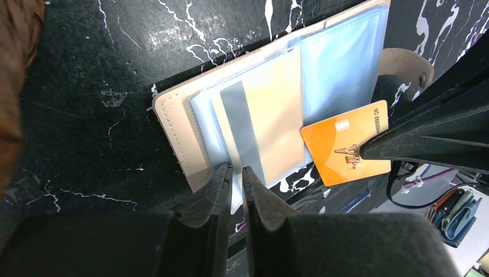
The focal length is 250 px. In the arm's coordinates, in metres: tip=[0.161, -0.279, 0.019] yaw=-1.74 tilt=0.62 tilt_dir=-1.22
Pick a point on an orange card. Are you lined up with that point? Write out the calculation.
Orange card: pixel (345, 151)
Spot straight below the gripper: (234, 169)
Error right in the picture ~ 0.083 m
Error up in the picture ~ -0.007 m (measured in the arm's xy plane; from this camera angle, the point appears above the landing spot)
Picture right, in the arm's axes = (cos(yaw), sin(yaw)) = (cos(-1.74), sin(-1.74)) = (-0.168, -0.986)
Picture up, in the arm's axes = (-sin(yaw), cos(yaw)) = (0.986, -0.168)
Move = error right * picture right + error up * picture up = 0.083 * (-0.168, -0.986) + (-0.007) * (0.986, -0.168) = (-0.021, -0.081) m
Target = tip + move = (0.161, -0.279) + (-0.021, -0.081) = (0.140, -0.360) m
Length of the move = sqrt((-0.021)**2 + (-0.081)**2) = 0.084 m
Lined up (within 0.02 m)? 0.084 >= 0.02, so no
